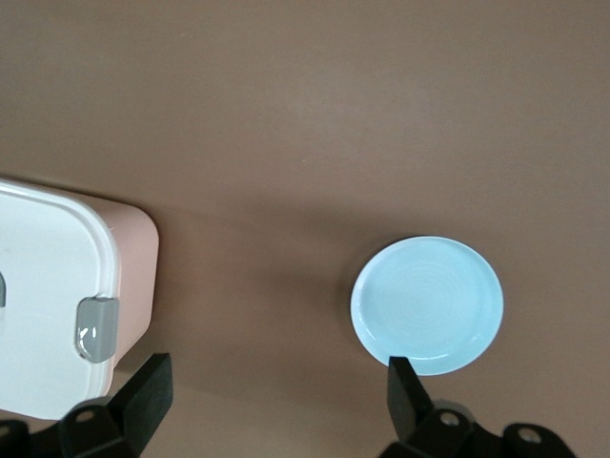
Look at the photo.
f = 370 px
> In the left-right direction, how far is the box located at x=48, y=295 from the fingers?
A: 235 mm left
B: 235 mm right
A: 235 mm left
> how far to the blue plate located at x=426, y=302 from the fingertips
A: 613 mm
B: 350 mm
B: 350 mm
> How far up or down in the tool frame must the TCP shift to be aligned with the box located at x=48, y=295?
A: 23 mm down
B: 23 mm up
A: 23 mm down
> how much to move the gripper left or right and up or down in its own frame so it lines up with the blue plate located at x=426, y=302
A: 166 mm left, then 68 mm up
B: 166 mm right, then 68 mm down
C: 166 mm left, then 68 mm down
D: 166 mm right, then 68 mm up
B: 166 mm right, then 68 mm down
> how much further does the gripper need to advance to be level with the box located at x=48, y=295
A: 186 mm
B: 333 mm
A: 186 mm
